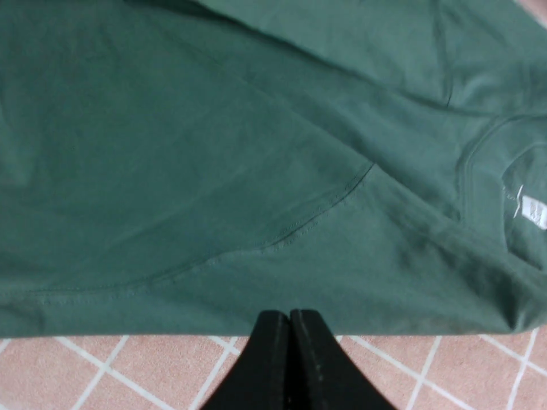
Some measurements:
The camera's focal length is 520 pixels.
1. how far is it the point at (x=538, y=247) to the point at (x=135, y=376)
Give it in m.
0.249
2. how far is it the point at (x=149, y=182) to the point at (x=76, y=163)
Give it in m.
0.044
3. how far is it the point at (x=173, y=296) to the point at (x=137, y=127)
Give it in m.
0.108
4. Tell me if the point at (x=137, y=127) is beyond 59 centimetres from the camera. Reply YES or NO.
NO
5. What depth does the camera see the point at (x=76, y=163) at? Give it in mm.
303
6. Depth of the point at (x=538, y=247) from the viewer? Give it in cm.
32.0
